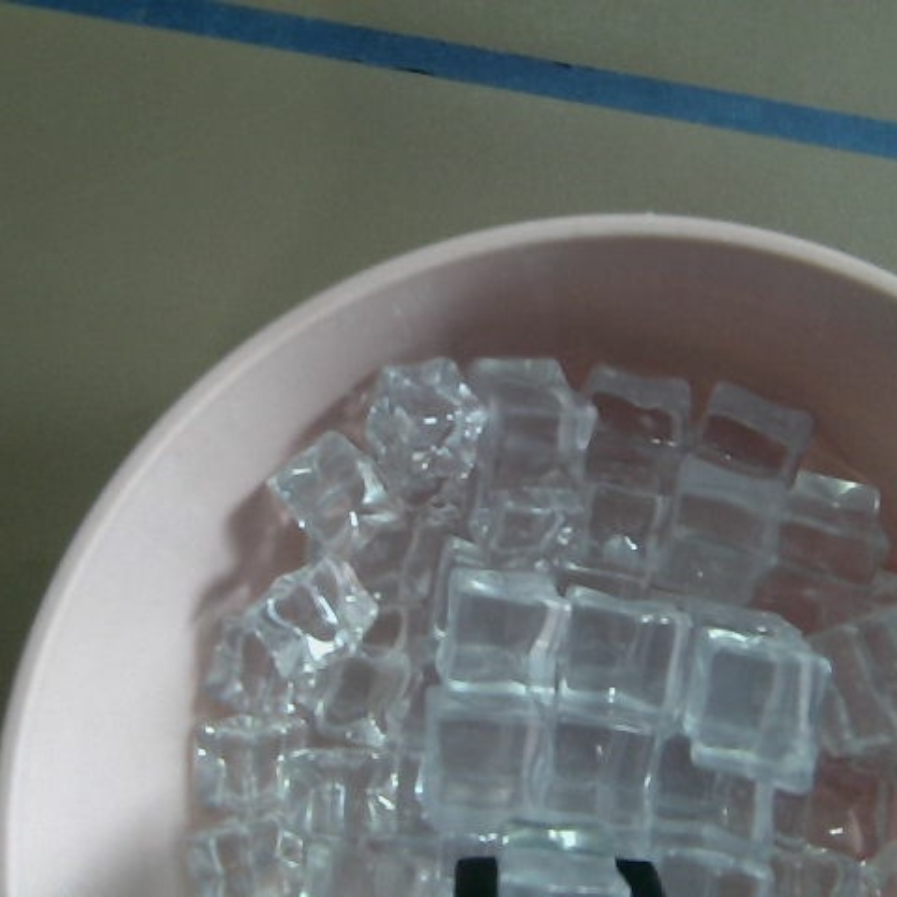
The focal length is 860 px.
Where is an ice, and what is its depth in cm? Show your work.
Position in the image: (240, 752)
Opposite edges: (250, 716), (250, 810)
Span in pixels = 810 - 716 = 94 px
Physical span ~ 2.0 cm
Distance = focal length * physical span / span in pixels = 860 * 2.0 / 94 = 18.3 cm
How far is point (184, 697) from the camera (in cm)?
18.4
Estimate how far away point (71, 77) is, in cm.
23.6
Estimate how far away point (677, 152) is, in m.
0.236
